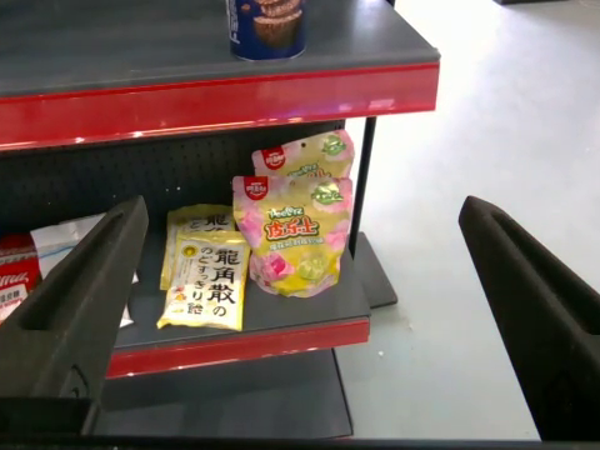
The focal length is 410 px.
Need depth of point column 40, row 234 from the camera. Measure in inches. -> 26.8
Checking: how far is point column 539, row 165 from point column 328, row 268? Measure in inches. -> 58.8
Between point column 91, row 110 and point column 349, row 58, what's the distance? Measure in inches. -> 8.4
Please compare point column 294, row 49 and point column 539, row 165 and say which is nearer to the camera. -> point column 294, row 49
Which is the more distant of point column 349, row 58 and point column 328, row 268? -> point column 328, row 268
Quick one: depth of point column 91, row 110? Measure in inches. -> 12.5
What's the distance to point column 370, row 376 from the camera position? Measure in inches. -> 44.6
